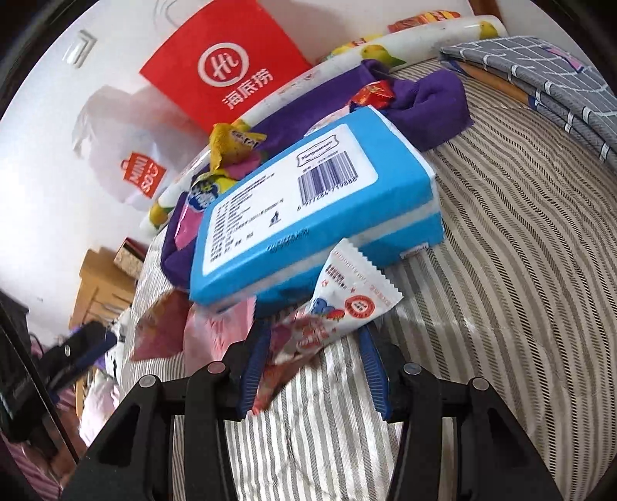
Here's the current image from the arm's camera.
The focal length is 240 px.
In the real scene, the surface at (161, 106) and the surface at (287, 449) are separated by 564 mm, point to point.
The distance of the surface at (388, 153) from the surface at (383, 91) is about 167 mm.
Between the surface at (127, 152) and the surface at (383, 91), the more distant from the lens is the surface at (127, 152).
In camera coordinates, the surface at (155, 167) has a depth of 361 mm.
The estimated distance from the surface at (361, 363) to the surface at (127, 152) is 502 mm.
